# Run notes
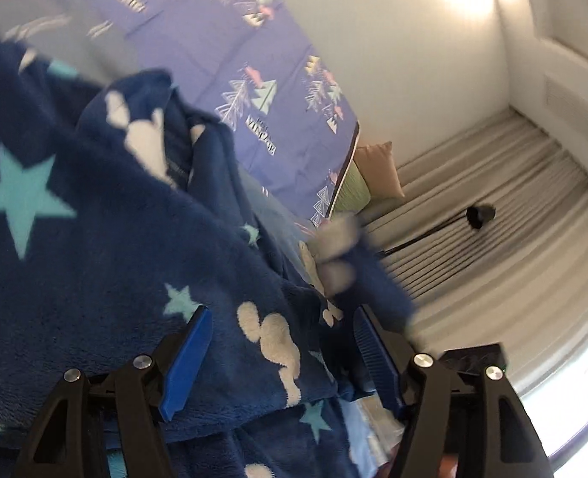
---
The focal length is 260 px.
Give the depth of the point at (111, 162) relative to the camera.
approximately 11.3 cm

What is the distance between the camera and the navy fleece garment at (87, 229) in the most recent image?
approximately 9.4 cm

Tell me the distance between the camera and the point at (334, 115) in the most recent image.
approximately 113.5 cm

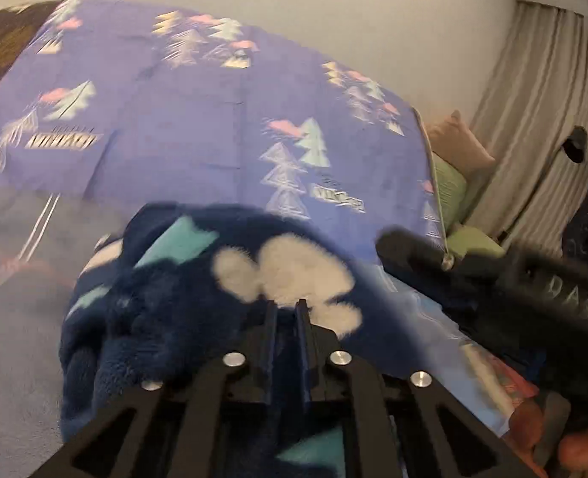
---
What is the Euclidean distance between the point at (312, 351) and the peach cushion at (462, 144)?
approximately 136.2 cm

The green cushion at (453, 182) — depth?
approximately 111.4 cm

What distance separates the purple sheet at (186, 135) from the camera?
approximately 42.8 cm

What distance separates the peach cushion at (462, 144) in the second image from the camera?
approximately 103.6 cm

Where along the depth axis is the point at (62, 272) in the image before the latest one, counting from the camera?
approximately 7.5 cm

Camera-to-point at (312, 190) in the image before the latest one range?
approximately 105.0 cm

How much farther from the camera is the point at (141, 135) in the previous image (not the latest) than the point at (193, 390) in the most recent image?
7.9 cm

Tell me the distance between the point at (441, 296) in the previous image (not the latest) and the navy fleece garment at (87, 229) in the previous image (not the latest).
approximately 145.0 cm

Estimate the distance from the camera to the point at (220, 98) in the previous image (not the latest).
approximately 59.2 cm

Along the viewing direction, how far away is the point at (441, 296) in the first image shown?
approximately 120.9 cm

